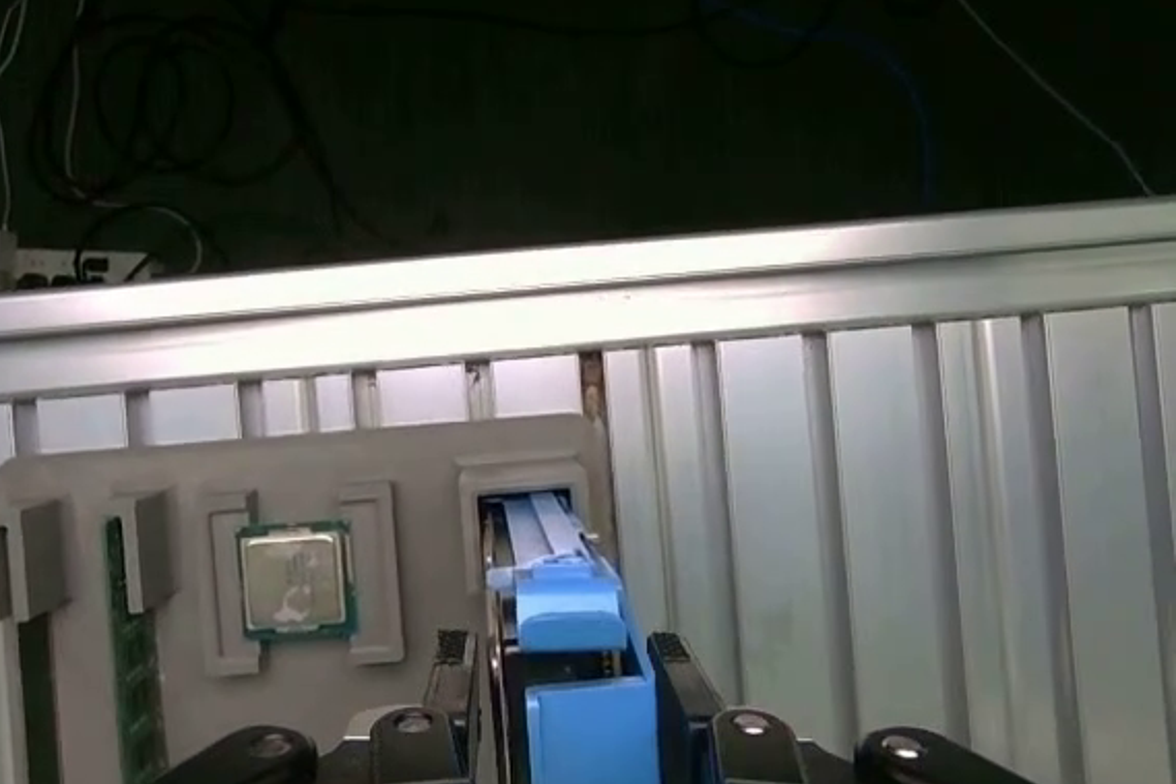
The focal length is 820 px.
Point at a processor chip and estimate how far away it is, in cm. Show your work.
Position in the image: (294, 584)
Edge pixels: (239, 585), (351, 577)
Size in the image = √((351 - 239)² + (585 - 577)²) = 112 px
True size ≈ 3.6 cm
Distance = focal length × true size / size in the image = 820 × 3.6 / 112 = 26.4 cm
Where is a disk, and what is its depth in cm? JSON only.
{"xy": [552, 596], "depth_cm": 14.1}
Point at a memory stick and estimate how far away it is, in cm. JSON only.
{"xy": [129, 640], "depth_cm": 25.6}
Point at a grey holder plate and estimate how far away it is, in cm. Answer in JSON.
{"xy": [412, 466], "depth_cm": 27.8}
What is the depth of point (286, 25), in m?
1.126
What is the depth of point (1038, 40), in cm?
114.7
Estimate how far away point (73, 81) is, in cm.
112.8
